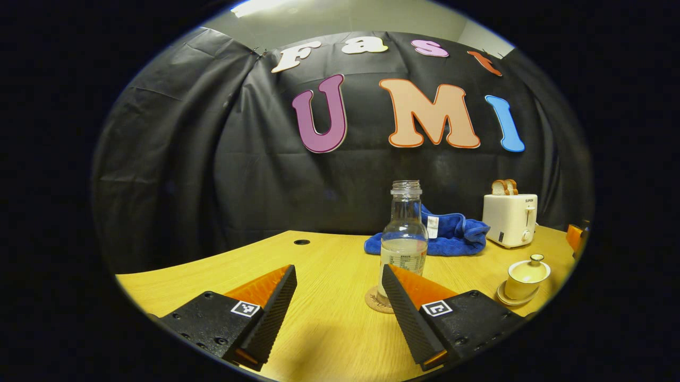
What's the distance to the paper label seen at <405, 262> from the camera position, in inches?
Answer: 6.7
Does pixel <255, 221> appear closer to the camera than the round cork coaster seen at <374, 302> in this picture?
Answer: No
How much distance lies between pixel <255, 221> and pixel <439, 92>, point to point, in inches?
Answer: 38.5
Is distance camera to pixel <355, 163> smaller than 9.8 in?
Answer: No
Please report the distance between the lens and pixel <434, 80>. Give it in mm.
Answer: 431
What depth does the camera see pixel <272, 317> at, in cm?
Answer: 7.2
